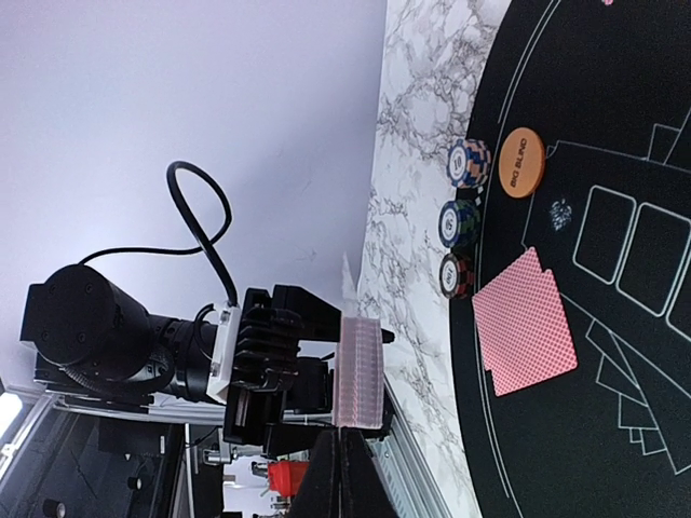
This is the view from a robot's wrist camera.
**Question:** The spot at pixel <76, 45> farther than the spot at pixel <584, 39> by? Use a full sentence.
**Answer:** The extra depth of the spot at pixel <76, 45> over the spot at pixel <584, 39> is 33.9 centimeters.

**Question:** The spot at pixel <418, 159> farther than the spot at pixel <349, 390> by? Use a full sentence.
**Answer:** The extra depth of the spot at pixel <418, 159> over the spot at pixel <349, 390> is 22.4 centimeters.

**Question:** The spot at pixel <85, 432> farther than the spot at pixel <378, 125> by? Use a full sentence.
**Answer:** The extra depth of the spot at pixel <85, 432> over the spot at pixel <378, 125> is 267.3 centimeters.

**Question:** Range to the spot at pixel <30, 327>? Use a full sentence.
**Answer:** From where the picture was taken, the spot at pixel <30, 327> is about 15.4 centimeters away.

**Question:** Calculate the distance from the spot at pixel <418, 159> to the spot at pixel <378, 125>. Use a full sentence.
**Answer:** The estimated distance from the spot at pixel <378, 125> to the spot at pixel <418, 159> is 19.1 centimeters.

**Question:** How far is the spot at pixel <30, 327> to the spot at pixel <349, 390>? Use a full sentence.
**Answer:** distance from the spot at pixel <30, 327> to the spot at pixel <349, 390> is roughly 18.4 centimeters

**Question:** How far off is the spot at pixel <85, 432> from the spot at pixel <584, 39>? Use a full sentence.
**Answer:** The spot at pixel <584, 39> and the spot at pixel <85, 432> are 482.1 centimeters apart.

